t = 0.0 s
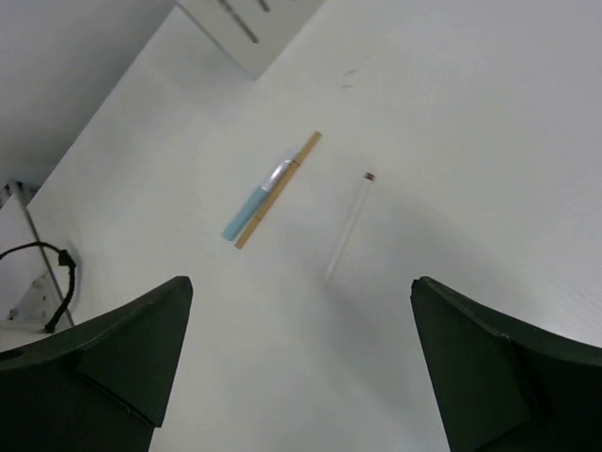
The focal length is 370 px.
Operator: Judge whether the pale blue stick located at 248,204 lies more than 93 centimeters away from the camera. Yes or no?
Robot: no
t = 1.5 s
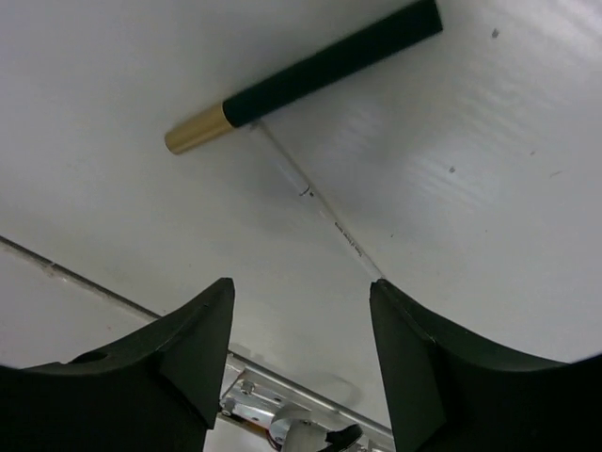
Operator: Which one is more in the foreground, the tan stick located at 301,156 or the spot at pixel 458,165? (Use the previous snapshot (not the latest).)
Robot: the spot at pixel 458,165
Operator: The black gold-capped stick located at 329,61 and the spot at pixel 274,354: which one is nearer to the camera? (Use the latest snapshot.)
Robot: the black gold-capped stick located at 329,61
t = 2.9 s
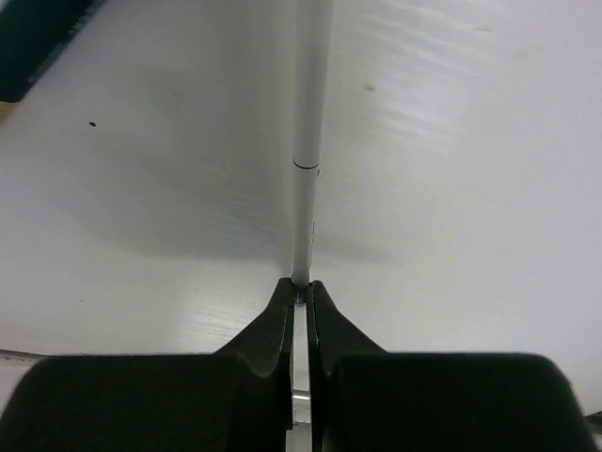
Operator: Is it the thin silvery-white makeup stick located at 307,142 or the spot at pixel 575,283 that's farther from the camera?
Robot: the spot at pixel 575,283
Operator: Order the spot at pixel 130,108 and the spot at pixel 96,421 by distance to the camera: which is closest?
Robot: the spot at pixel 96,421
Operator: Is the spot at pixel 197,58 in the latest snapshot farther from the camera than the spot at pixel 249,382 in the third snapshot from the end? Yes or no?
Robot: no
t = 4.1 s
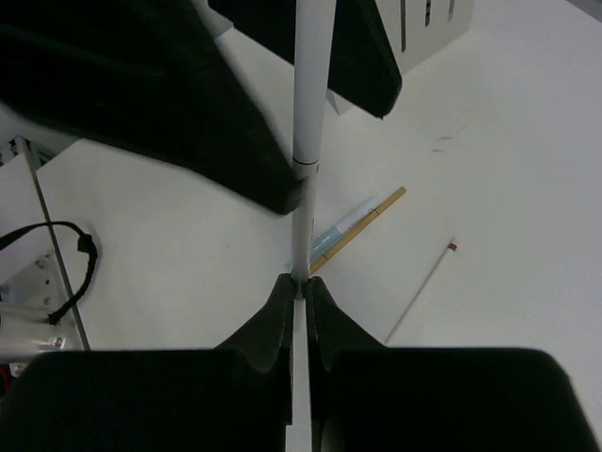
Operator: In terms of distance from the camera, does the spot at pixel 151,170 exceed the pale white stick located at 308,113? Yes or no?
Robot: yes
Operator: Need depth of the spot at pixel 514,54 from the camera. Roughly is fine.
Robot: 42 centimeters
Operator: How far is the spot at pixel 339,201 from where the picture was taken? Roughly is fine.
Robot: 42 centimeters
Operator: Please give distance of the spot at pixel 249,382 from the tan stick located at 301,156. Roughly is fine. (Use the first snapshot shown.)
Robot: 24 centimeters
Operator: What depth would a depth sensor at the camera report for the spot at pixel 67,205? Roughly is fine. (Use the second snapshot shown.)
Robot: 25 centimeters
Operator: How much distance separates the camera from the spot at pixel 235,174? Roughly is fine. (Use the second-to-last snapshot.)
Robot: 12 centimeters
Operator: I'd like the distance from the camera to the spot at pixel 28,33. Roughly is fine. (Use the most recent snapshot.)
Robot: 8 centimeters
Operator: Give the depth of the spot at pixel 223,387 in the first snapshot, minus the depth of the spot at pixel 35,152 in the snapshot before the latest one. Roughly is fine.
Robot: 26 centimeters
